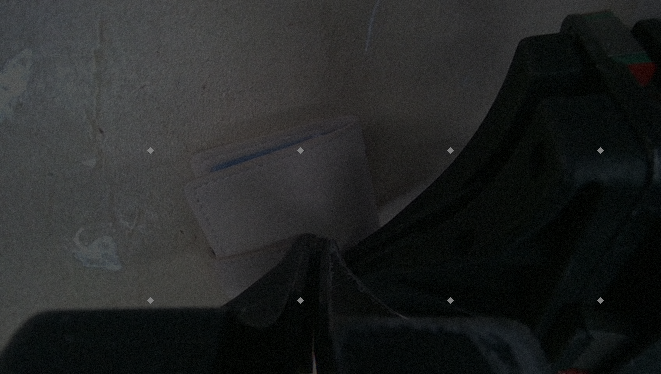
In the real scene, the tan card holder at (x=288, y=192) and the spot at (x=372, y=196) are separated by four centimetres, point to point.
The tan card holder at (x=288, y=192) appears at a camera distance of fourteen centimetres.
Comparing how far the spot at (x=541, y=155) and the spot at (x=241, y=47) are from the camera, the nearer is the spot at (x=541, y=155).
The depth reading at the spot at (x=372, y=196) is sixteen centimetres.
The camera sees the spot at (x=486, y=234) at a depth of eight centimetres.
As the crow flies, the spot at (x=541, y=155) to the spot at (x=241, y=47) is twelve centimetres.
